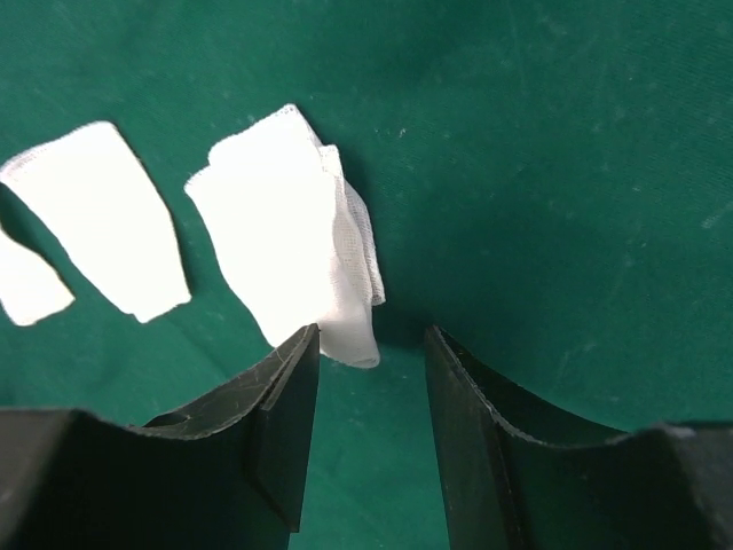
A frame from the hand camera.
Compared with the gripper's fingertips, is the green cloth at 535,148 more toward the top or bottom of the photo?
top
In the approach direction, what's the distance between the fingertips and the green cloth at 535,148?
about 0.016 metres
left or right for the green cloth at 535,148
right
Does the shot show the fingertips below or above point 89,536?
above
